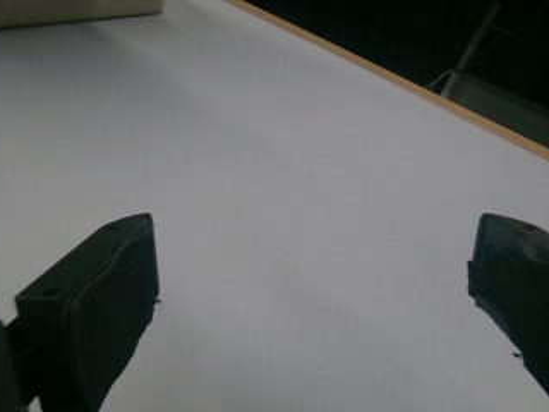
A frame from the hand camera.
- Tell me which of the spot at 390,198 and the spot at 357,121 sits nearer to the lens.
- the spot at 390,198
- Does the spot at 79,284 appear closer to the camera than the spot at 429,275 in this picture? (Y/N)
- Y
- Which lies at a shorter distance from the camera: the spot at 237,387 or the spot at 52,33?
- the spot at 237,387
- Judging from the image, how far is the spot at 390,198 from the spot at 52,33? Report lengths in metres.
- 0.329 m
